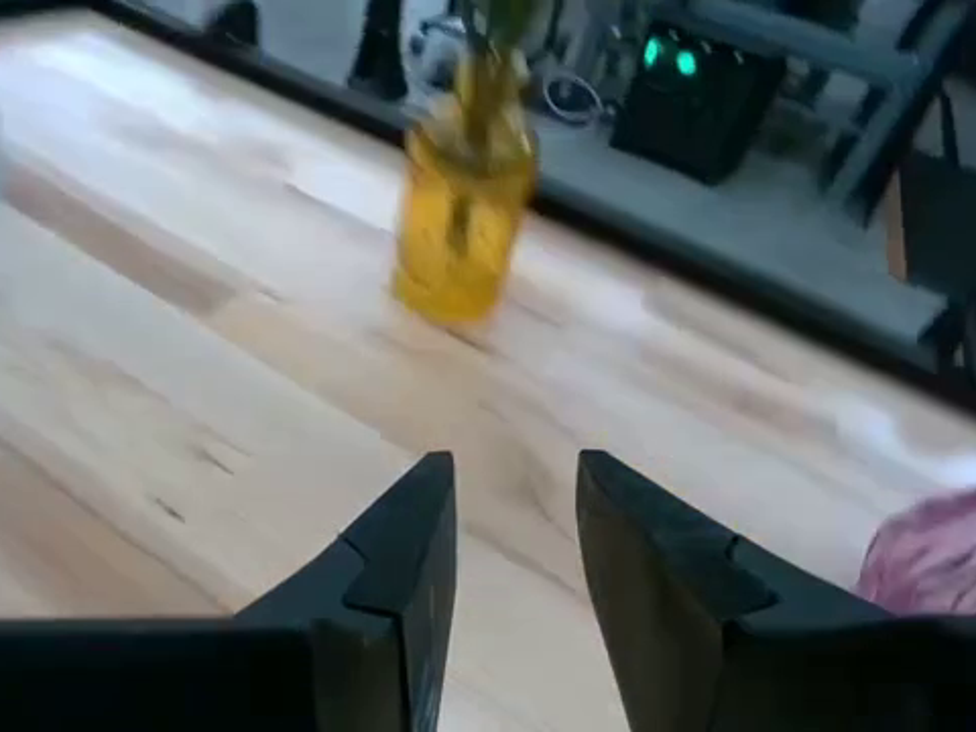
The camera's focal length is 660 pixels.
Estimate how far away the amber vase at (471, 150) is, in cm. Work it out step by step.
True size ≈ 13.1 cm
Endpoints: (455, 323), (481, 53)
Size in pixels = sqrt((481 - 455)^2 + (323 - 53)^2) = 271 px
Distance = focal length * true size / size in pixels = 660 * 13.1 / 271 = 31.9 cm
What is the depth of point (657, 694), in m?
0.073
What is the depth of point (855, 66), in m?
2.319
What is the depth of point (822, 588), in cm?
6.3
